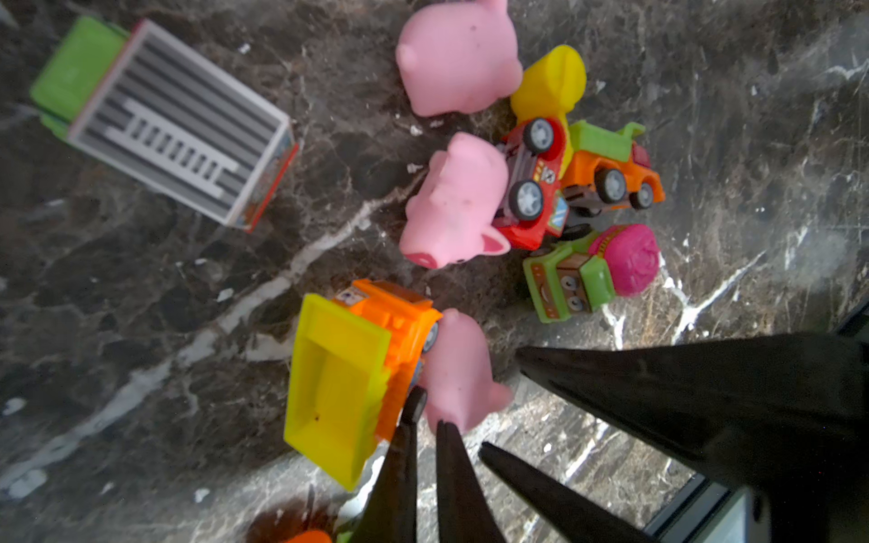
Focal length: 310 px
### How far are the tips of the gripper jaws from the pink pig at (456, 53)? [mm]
112 mm

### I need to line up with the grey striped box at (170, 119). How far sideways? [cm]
left by 5.0 cm

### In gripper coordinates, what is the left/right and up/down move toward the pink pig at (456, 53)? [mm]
right by 9 mm; up by 100 mm

